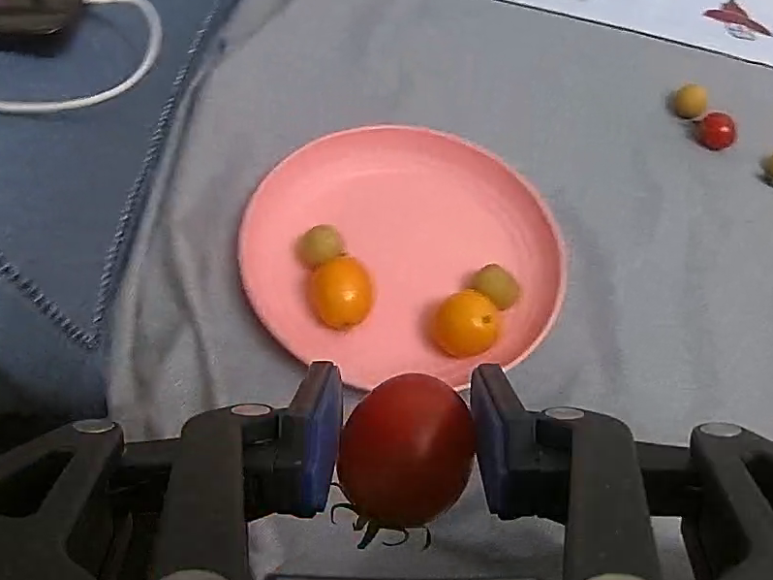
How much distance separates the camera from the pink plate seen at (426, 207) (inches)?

around 18.8 in

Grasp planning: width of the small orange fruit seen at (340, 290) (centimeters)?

around 3.7 cm

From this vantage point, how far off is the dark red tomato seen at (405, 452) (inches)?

around 5.0 in

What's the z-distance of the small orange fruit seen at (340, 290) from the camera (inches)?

around 15.9 in

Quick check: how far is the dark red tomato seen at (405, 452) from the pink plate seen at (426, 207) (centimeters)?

around 35.5 cm

